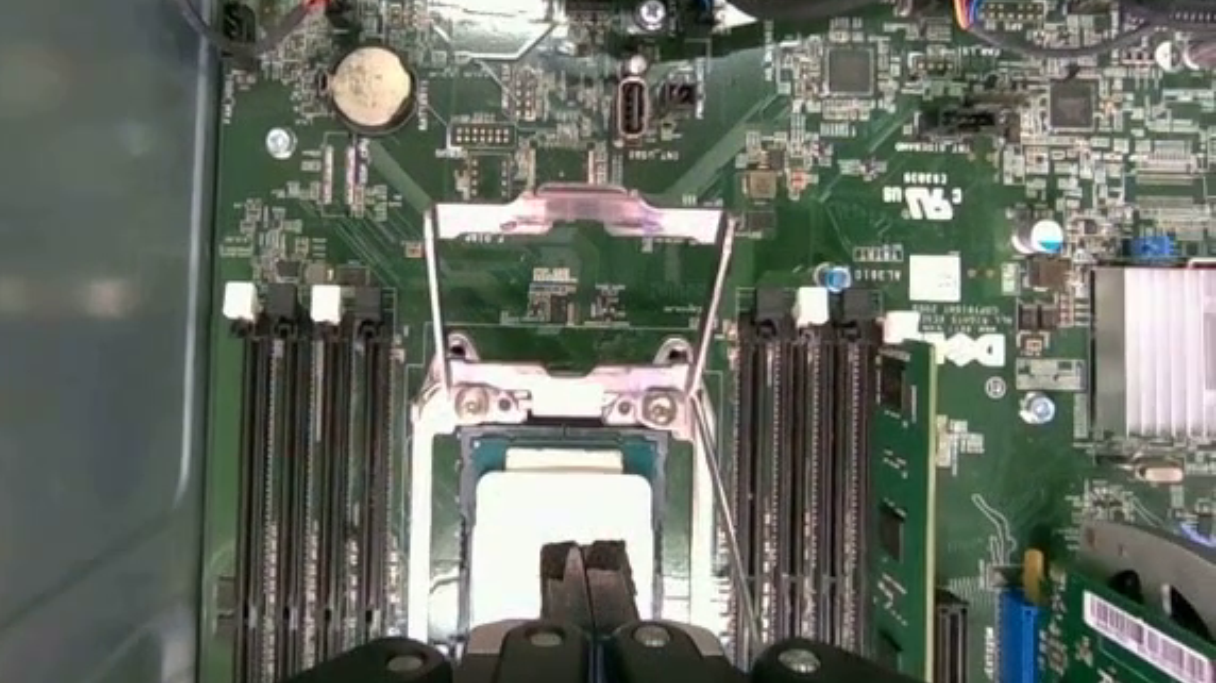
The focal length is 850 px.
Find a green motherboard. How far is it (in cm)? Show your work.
Pixel: (845, 224)
Endpoints: (211, 345), (1095, 345)
Size in pixels = 1095 - 211 = 884 px
Physical size ≈ 22.6 cm
Distance = focal length · physical size / size in pixels = 850 · 22.6 / 884 = 21.7 cm
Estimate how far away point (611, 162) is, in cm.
21.8
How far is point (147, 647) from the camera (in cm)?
19.4
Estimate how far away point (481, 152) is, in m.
0.217
